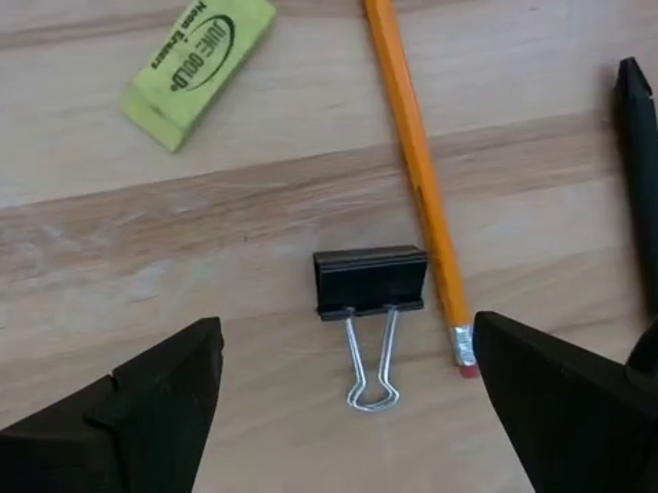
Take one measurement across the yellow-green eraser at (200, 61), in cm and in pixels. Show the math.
Actual span ≈ 1.9 cm
Opposite edges: (167, 37), (226, 81)
Span in pixels = sqrt((226 - 167)^2 + (81 - 37)^2) = 74 px
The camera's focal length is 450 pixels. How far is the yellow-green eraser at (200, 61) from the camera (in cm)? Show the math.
Distance = focal length * actual span / span in pixels = 450 * 1.9 / 74 = 11.6 cm
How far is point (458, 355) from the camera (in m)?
0.142
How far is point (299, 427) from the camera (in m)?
0.145
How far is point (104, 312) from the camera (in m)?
0.131
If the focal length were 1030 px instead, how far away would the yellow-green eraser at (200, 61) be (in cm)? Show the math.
Distance = focal length * actual span / span in pixels = 1030 * 1.9 / 74 = 26.4 cm
